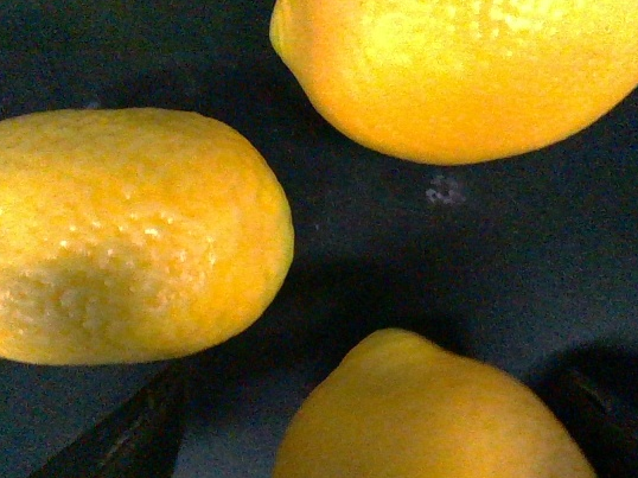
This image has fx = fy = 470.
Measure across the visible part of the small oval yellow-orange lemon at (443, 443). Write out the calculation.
Real span ≈ 5.0 cm
Edge pixels: (281, 443), (575, 443)
Span in pixels = 575 − 281 = 294 px
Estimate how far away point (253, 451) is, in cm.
11.7
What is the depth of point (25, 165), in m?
0.078
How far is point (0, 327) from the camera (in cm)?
8.0
